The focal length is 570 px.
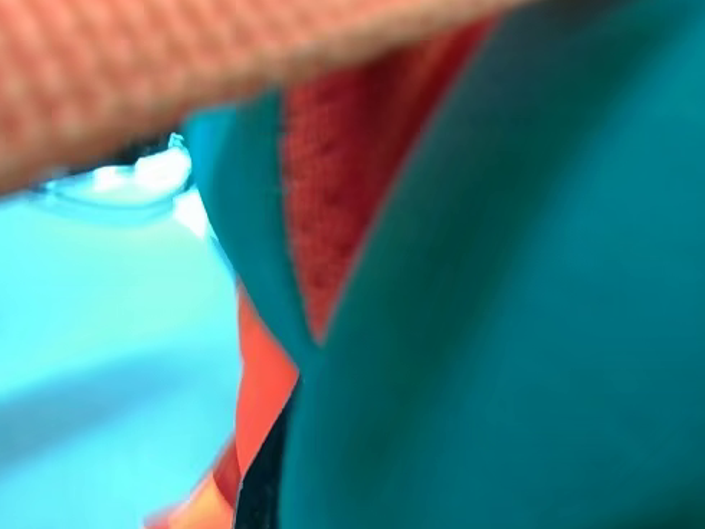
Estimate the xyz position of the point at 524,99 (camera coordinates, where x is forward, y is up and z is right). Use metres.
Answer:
(0.055, 0.015, 0.016)

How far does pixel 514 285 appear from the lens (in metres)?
0.05

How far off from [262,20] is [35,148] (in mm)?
18

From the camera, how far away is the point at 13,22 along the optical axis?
0.04 metres

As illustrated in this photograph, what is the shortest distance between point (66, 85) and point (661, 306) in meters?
0.05

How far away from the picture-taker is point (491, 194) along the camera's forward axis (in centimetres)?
5.5

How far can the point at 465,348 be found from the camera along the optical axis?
5.6 cm

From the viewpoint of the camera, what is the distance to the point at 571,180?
5.2 cm

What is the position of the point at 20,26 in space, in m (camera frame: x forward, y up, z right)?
(0.036, 0.015, -0.021)

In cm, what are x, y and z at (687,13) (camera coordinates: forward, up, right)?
(5.0, 2.1, 2.8)

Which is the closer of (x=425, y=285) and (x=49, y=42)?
(x=49, y=42)

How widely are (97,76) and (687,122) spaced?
0.05 m

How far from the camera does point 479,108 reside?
5.7 centimetres

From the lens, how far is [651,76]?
0.166ft

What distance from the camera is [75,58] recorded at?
0.118ft

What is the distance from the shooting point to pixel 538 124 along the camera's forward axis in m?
0.05

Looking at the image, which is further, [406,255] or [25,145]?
[406,255]
